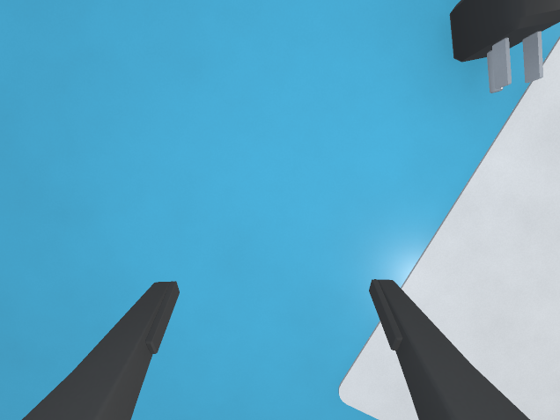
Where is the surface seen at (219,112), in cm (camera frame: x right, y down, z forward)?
(-2.9, -4.8, 13.0)

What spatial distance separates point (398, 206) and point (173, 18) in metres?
0.142

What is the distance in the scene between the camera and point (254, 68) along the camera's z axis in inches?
5.02

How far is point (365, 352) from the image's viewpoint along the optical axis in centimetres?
14.8

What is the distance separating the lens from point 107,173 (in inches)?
5.25

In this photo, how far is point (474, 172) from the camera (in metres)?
0.136

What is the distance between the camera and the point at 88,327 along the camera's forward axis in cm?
14.5

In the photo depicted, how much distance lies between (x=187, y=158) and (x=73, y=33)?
0.249ft

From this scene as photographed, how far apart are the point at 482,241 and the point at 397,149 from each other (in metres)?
0.067

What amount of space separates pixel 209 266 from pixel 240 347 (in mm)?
50

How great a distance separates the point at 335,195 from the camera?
137mm

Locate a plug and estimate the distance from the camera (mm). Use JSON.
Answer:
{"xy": [499, 26], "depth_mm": 100}

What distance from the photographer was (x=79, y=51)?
12.5cm

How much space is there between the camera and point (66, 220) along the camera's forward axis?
13.6cm

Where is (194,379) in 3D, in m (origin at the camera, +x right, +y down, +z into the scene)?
(-0.049, 0.096, 0.150)
